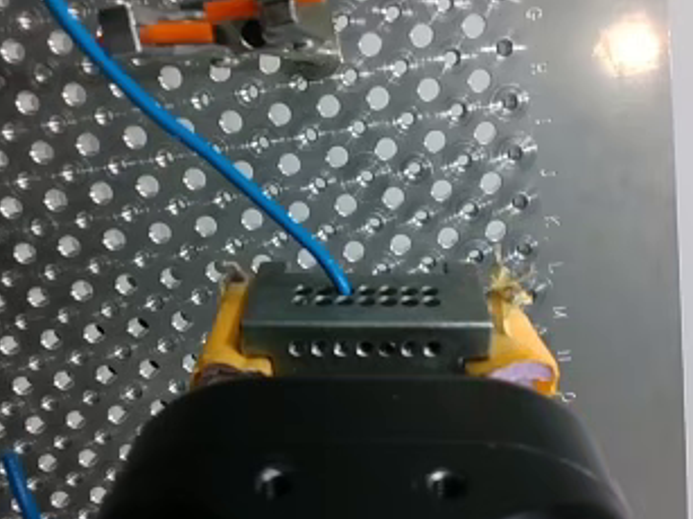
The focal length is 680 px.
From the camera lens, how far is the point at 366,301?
0.420ft

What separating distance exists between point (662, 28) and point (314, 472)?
0.250m

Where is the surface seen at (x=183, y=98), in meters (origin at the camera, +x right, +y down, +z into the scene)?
(-0.066, -0.065, 0.280)

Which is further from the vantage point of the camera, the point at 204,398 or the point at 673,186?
the point at 673,186

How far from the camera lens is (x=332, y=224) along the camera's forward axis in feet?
0.951

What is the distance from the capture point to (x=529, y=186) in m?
0.280

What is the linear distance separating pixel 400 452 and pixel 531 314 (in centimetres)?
22.8

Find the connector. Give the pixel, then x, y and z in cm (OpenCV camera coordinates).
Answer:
(360,310), at (0.3, 0.9, 12.5)

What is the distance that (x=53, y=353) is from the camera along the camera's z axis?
31.3 centimetres

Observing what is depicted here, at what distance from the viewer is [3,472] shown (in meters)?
0.332

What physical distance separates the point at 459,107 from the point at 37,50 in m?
0.171

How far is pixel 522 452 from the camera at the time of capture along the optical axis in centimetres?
7.8

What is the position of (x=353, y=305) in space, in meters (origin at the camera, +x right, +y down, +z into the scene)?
(0.001, 0.009, 0.126)

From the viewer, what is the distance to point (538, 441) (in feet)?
0.262

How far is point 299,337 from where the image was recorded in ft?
0.404

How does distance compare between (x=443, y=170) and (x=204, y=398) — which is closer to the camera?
(x=204, y=398)

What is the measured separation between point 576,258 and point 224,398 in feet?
0.755

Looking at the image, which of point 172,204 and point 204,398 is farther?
point 172,204
